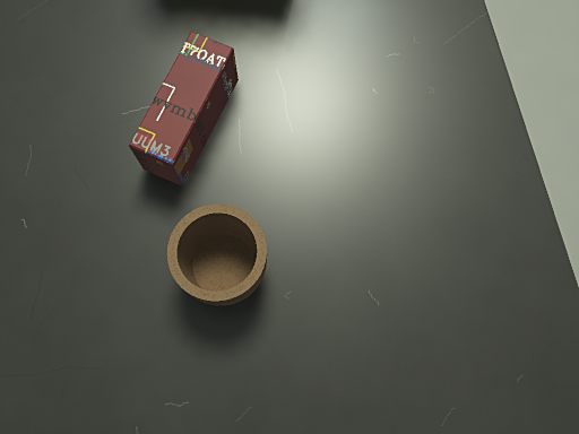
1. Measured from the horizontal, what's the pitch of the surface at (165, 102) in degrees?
~0°
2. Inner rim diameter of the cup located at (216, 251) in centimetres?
~4.0 centimeters
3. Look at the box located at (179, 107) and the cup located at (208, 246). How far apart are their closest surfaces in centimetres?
~2.8 centimeters
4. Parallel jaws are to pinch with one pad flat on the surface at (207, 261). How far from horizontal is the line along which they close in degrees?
~90°
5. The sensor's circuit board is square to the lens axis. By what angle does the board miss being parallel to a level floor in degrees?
~16°
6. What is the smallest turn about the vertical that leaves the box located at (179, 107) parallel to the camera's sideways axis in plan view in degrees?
~66°
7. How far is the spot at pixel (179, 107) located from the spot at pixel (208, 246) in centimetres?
~7.7 centimeters
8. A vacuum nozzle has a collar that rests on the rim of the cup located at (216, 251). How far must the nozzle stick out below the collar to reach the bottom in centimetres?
~3.6 centimeters
